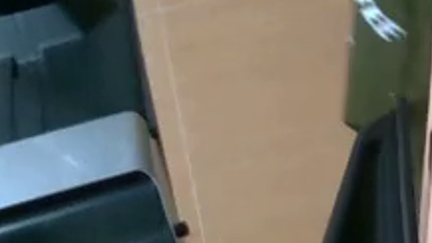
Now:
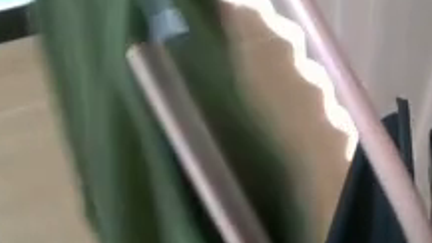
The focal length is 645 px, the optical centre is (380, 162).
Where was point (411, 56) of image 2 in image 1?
out of view
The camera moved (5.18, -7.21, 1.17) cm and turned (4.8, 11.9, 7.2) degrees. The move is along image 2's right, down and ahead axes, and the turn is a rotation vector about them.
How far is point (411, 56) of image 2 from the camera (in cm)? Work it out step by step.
Match in image 1: out of view, so can't triangulate
Depth ≈ 119.1 cm
